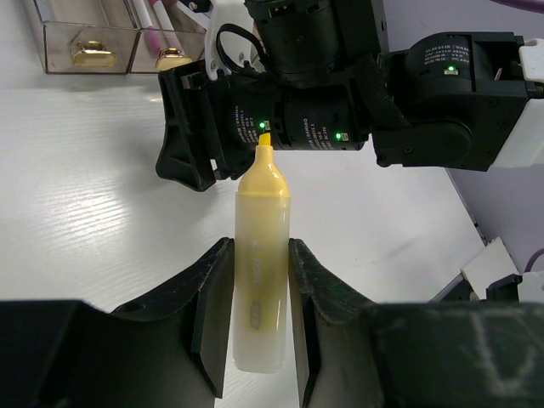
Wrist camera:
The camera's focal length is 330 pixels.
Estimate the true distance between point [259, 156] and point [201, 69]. 0.144 meters
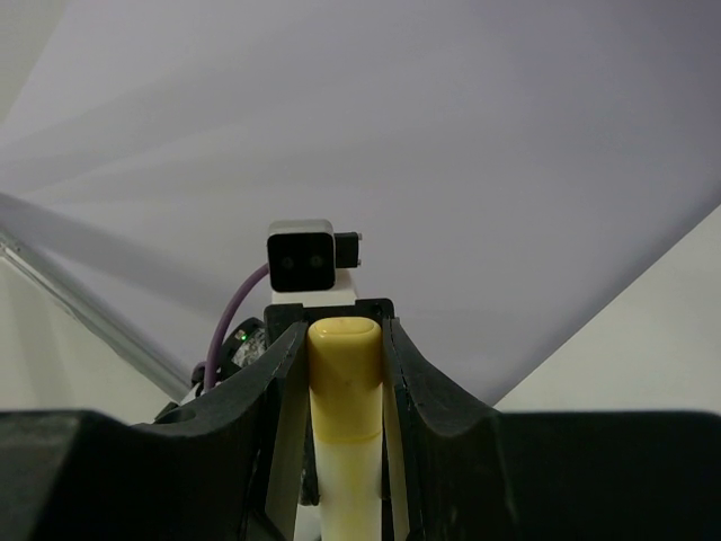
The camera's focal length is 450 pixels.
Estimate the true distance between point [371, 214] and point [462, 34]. 0.282 meters
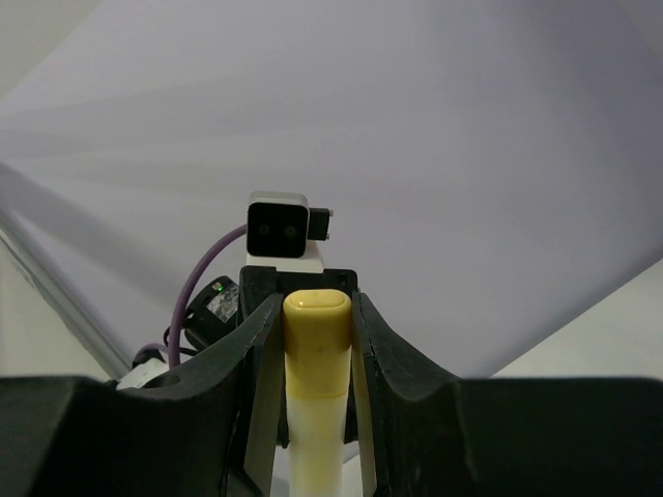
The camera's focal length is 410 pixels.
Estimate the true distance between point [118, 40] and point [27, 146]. 0.264 meters
